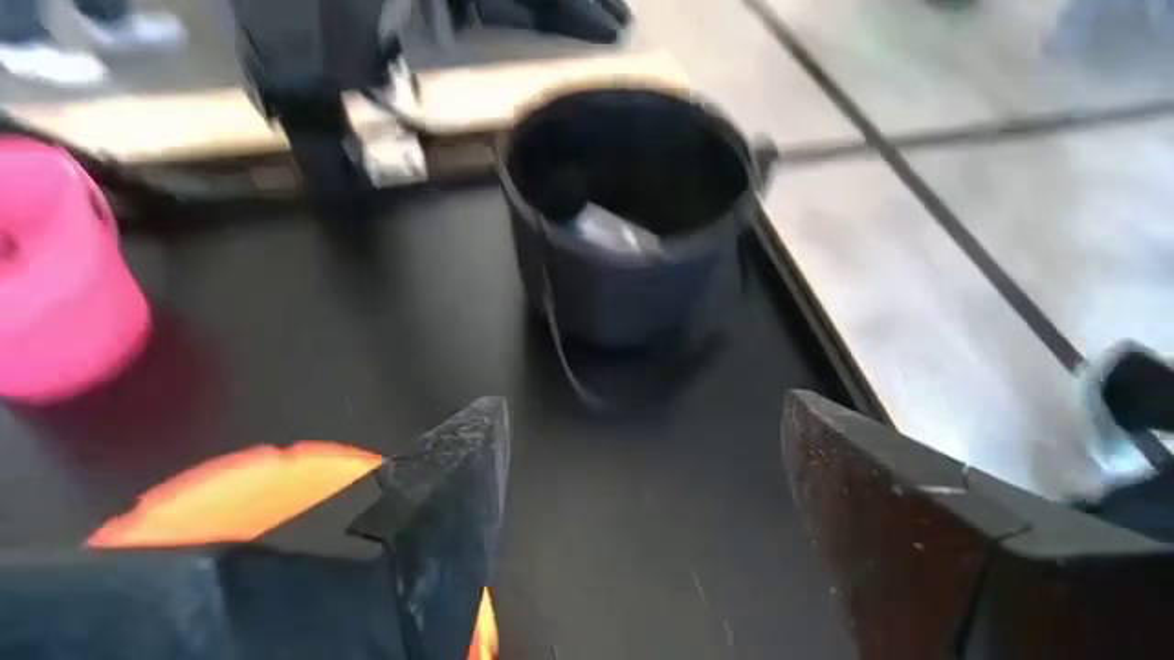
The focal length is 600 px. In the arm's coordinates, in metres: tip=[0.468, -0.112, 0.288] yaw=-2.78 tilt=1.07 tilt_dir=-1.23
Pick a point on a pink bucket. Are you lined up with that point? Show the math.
Pink bucket: at (76, 312)
Where the gripper would land if it went straight down: below the image
Gap right in the image ≈ -0.323 m
Gap up in the image ≈ 0.191 m
Image right, in the arm's axes = (cos(yaw), sin(yaw)) = (cos(-2.78), sin(-2.78)) = (-0.935, -0.354)
Image up, in the arm's axes = (-sin(yaw), cos(yaw)) = (0.354, -0.935)
Move = gap right * image right + gap up * image up = -0.323 * (-0.935, -0.354) + 0.191 * (0.354, -0.935) = (0.370, -0.064) m
Target = tip + move = (0.468, -0.112) + (0.370, -0.064) = (0.838, -0.176) m
Length of the move = sqrt(0.370^2 + (-0.064)^2) = 0.375 m
Lined up (within 0.02 m)? 0.375 >= 0.02, so no
